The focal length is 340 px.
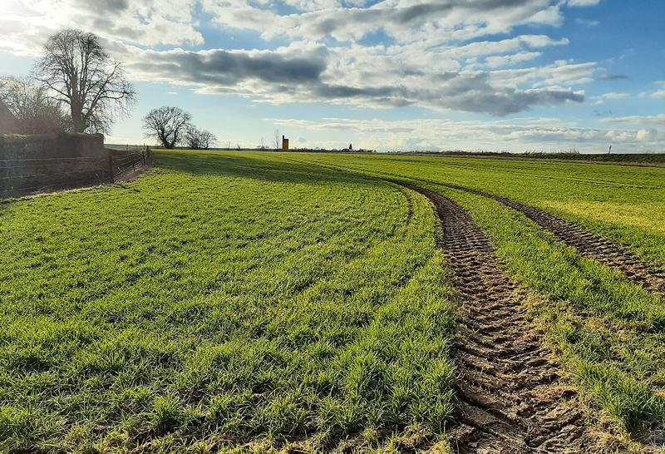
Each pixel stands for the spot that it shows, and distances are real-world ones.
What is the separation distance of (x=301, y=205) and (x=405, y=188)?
9604 millimetres

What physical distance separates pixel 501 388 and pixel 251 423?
252 centimetres

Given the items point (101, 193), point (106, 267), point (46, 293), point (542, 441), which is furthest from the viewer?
point (101, 193)

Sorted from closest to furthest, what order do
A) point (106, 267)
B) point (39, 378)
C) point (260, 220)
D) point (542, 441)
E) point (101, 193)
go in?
point (542, 441) < point (39, 378) < point (106, 267) < point (260, 220) < point (101, 193)

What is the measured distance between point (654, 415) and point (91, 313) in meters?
6.71

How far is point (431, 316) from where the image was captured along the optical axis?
4879 mm

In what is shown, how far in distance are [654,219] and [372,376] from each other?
13.8 metres

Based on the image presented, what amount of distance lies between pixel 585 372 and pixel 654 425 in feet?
2.21

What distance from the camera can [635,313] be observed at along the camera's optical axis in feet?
16.2

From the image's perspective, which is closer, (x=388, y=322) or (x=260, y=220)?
(x=388, y=322)

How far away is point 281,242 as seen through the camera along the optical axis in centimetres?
882

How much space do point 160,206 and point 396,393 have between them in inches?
491

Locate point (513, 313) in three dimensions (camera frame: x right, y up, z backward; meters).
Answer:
(2.74, -1.30, -5.13)

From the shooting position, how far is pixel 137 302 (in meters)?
5.28

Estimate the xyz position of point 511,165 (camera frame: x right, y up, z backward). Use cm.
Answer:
(2413, 834, -4566)

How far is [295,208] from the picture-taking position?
44.4ft

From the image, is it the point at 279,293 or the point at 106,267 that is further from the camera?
the point at 106,267

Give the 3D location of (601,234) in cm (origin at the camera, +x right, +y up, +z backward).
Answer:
(770, -20, -970)

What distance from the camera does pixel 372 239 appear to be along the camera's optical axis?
366 inches

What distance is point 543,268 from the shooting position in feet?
22.1

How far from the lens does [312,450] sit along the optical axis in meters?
2.79

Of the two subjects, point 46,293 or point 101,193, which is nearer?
point 46,293

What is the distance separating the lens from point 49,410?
3.18 metres
